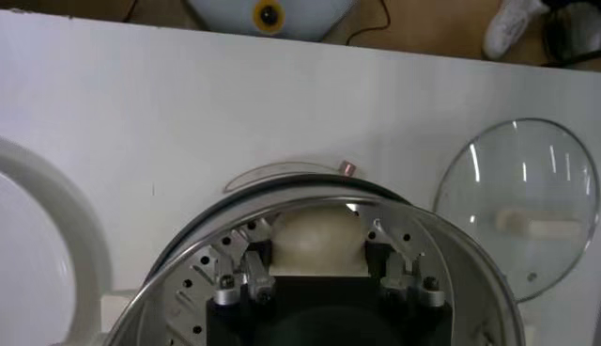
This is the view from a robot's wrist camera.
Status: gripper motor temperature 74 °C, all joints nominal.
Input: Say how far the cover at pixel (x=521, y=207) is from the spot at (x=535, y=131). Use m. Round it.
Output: 0.11 metres
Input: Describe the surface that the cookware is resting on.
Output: The cookware is on a plain white tabletop.
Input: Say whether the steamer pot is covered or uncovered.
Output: The pot is uncovered.
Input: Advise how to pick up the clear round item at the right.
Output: Grip its central handle and lift gently.
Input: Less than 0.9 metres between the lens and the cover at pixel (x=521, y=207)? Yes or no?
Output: yes
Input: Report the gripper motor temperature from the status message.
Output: 74 °C
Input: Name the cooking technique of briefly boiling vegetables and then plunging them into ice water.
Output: Blanching
